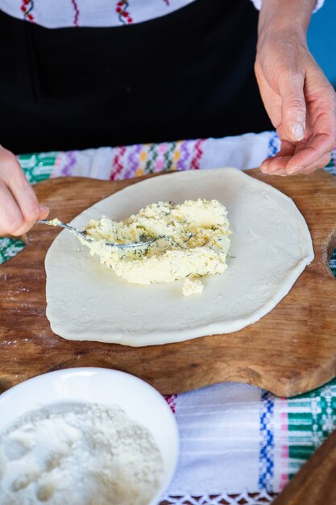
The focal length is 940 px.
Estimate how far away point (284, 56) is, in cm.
107.7
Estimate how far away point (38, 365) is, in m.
0.963
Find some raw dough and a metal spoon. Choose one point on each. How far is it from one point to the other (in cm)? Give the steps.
Raw dough: pixel (166, 304), depth ~ 98.6 cm
Metal spoon: pixel (91, 239), depth ~ 102.5 cm
Difference in the image plane ~ 10.6 cm
Depth difference = 102.5 - 98.6 = 3.9 cm
Straight-line distance = sqrt(difference in the image plane**2 + depth difference**2) = sqrt(10.6**2 + 3.9**2) = 11.3 cm
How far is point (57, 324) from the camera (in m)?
0.991
